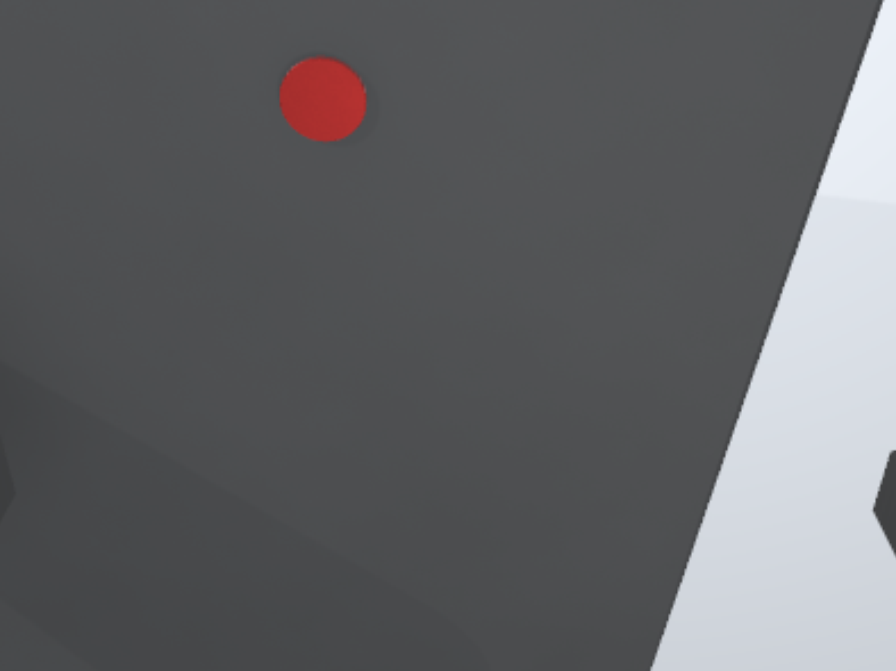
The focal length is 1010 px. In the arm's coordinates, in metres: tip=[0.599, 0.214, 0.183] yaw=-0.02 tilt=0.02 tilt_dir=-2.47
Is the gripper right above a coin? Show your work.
Coin: at (324, 98)
Spot straight below the gripper: (463, 11)
Error right in the picture ~ -0.030 m
Error up in the picture ~ -0.019 m
Picture right, in the arm's axes = (cos(yaw), sin(yaw)) = (cos(-0.02), sin(-0.02)) = (1.000, -0.020)
Picture up, in the arm's axes = (-sin(yaw), cos(yaw)) = (0.020, 1.000)
Move = error right * picture right + error up * picture up = -0.030 * (1.000, -0.020) + (-0.019) * (0.020, 1.000) = (-0.030, -0.018) m
New position = tip + move = (0.599, 0.214) + (-0.030, -0.018) = (0.569, 0.196) m
Distance to move = sqrt((-0.030)**2 + (-0.018)**2) = 0.035 m
Lined up (within 0.02 m)? 0.035 >= 0.02, so no
